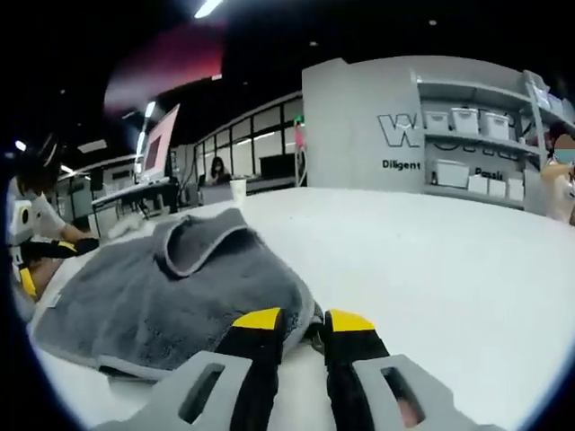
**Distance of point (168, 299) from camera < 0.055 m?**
No.

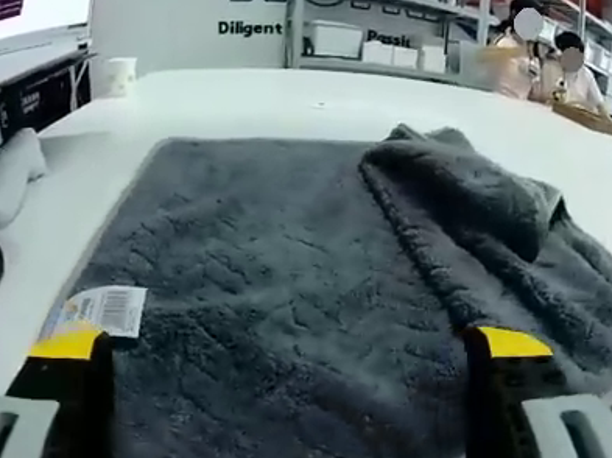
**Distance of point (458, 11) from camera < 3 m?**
Yes.

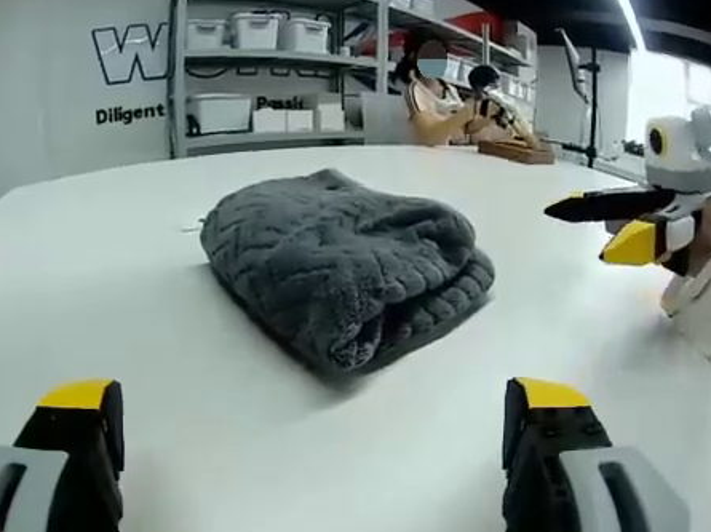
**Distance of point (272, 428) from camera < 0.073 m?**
No.

